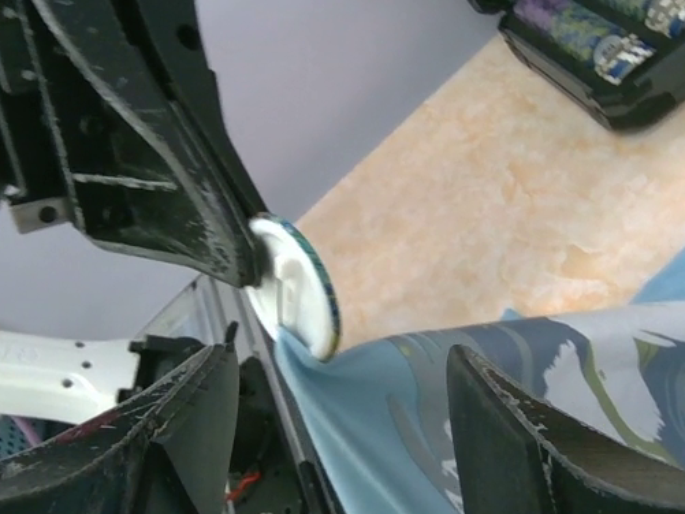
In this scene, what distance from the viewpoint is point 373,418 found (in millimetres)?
160

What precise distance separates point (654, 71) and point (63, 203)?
425 mm

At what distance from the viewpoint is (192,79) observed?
174 millimetres

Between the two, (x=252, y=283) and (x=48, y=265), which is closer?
(x=252, y=283)

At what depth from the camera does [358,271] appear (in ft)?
2.004

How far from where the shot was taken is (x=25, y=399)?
0.441 meters

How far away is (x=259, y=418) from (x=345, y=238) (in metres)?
0.219

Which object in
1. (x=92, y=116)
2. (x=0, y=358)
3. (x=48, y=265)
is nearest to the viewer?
(x=92, y=116)

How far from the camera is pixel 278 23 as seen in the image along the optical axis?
2.159ft

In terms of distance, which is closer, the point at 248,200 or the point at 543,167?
the point at 248,200

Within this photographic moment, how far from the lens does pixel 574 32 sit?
503 mm

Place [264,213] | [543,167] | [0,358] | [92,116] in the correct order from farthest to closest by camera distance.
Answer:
[543,167] > [0,358] > [92,116] > [264,213]

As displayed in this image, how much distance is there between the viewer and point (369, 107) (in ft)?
2.453

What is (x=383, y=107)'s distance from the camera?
2.468ft

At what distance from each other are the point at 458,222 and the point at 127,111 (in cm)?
43.3

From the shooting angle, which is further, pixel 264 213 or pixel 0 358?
pixel 0 358

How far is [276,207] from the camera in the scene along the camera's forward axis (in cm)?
78.7

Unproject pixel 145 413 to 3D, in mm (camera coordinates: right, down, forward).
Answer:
(-32, 26, 96)

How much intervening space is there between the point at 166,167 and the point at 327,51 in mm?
564

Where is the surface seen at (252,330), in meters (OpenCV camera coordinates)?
(-0.100, 0.082, 0.662)

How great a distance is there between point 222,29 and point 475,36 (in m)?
0.308

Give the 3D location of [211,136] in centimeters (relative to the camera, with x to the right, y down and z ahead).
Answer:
(-3.7, -3.4, 16.8)

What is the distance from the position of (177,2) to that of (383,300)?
0.414 m
